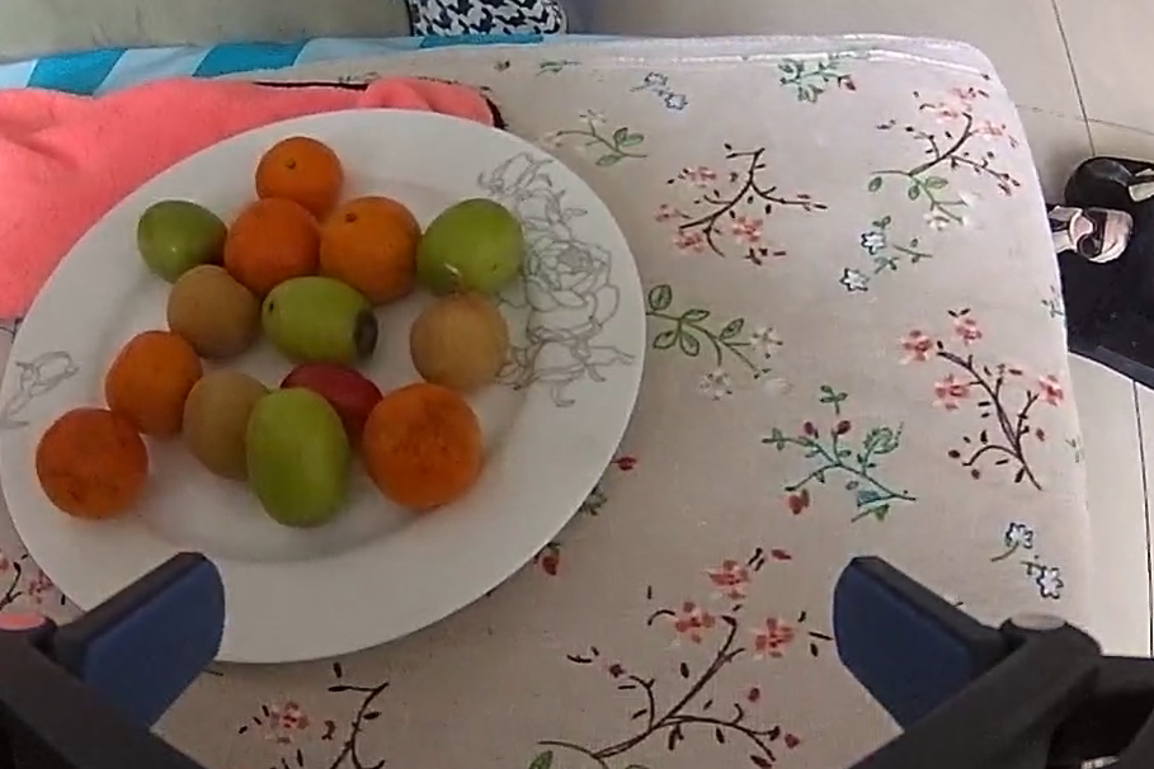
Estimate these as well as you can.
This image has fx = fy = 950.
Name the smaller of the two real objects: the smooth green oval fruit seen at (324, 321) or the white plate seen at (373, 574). the smooth green oval fruit
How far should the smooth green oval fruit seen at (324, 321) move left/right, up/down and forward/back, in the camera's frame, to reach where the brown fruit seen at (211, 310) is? 38 mm to the left / 4 mm up / 10 mm forward
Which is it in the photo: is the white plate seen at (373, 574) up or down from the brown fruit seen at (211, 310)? down
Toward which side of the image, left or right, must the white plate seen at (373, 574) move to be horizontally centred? right
